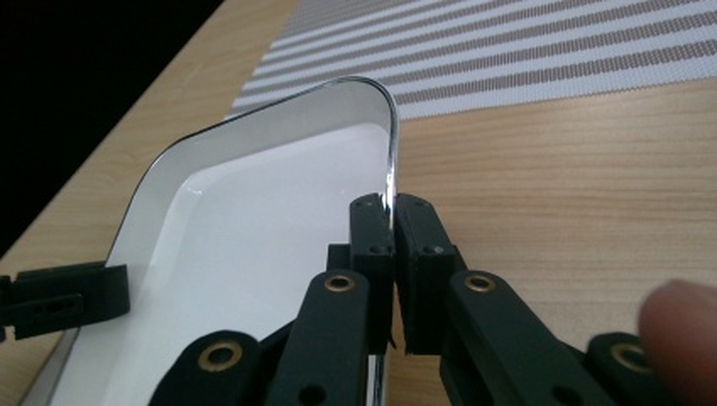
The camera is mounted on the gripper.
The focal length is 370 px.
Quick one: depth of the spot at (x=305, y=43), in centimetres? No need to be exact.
35 cm.

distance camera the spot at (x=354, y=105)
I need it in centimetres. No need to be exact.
17 cm.

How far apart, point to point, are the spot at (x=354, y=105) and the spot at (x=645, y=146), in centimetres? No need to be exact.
12 cm.

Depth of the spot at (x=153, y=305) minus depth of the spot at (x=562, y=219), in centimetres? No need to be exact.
3 cm.

